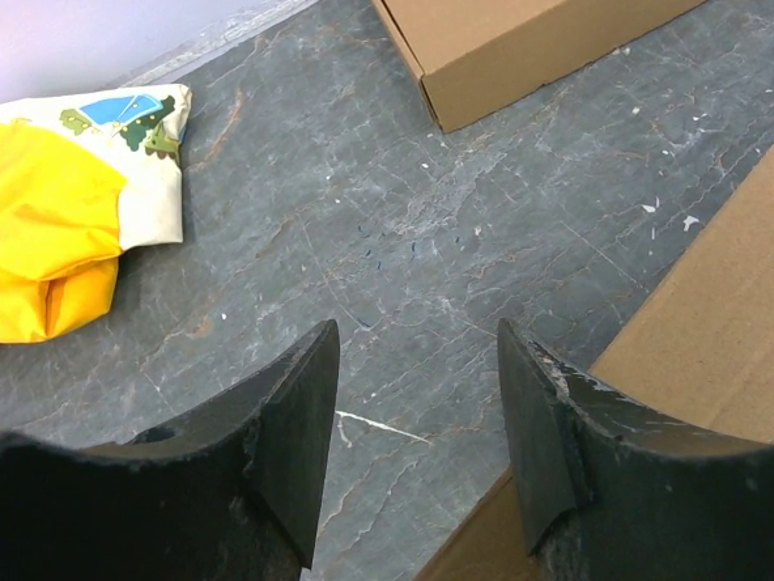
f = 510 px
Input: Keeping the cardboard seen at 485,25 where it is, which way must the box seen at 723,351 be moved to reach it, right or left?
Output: left
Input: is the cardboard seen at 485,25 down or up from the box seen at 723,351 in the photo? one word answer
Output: up
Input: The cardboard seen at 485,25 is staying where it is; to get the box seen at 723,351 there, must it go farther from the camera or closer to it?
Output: farther
